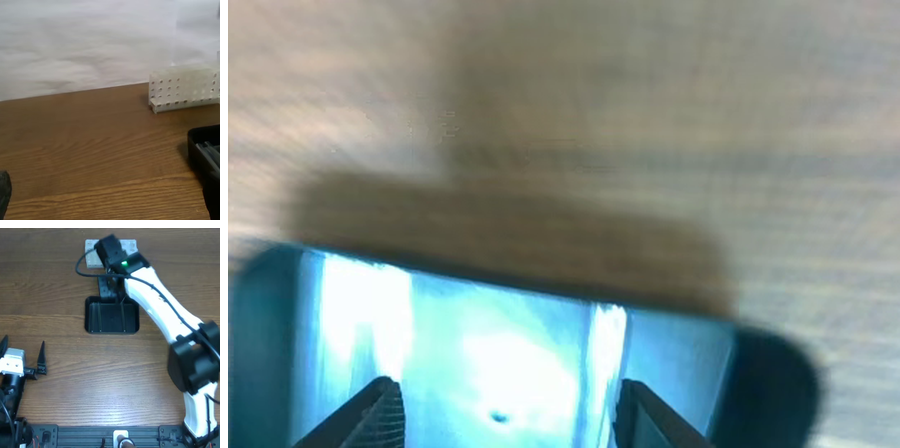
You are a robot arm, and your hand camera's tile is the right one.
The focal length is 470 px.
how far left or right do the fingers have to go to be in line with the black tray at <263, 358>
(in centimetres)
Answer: Left: 9.2 centimetres.
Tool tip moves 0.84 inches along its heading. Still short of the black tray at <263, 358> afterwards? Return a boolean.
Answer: True
